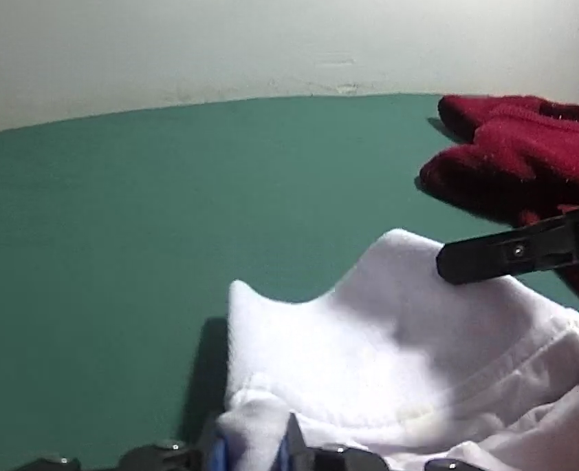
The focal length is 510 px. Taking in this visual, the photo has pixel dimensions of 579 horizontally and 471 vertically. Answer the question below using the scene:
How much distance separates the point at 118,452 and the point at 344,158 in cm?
29.3

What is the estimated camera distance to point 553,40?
646 millimetres

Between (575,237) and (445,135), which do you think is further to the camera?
(445,135)

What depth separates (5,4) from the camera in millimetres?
331

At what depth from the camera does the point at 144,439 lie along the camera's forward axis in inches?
7.22

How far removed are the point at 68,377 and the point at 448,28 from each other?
0.55 metres

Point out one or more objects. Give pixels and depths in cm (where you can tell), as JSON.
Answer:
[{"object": "green cloth-covered table", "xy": [7, 254], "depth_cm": 25.7}, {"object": "white cotton T-shirt", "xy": [419, 364]}, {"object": "dark red knitted sweater", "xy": [522, 158], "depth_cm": 35.5}]

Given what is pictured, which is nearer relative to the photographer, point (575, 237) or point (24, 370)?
point (575, 237)

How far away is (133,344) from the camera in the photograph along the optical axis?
222 mm

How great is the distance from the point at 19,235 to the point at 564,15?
0.74 meters

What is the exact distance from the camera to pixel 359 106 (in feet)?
1.69

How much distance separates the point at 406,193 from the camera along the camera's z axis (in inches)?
14.89

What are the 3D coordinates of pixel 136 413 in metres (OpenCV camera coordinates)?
(-0.062, 0.071, 0.193)

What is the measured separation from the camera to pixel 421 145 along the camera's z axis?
45.7 cm

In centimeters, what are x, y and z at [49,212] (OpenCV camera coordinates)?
(-14.7, -1.7, 29.4)

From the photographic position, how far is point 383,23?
0.51m

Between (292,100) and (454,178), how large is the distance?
7.62 inches

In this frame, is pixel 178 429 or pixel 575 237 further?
pixel 178 429
